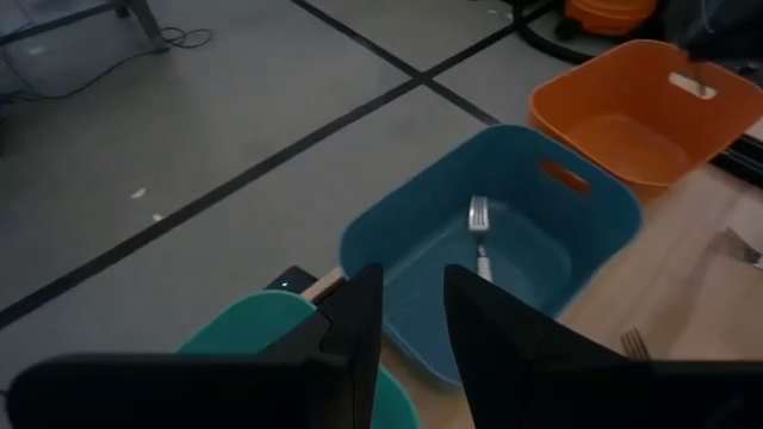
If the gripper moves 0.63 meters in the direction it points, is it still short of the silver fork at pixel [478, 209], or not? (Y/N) N
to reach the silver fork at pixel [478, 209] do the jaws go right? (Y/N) Y
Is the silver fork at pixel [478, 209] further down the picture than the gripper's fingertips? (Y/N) N
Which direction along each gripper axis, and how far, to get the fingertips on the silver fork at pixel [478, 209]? 0.111 meters to the right, 0.104 meters down, 0.378 meters forward
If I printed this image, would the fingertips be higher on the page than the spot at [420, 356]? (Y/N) Y
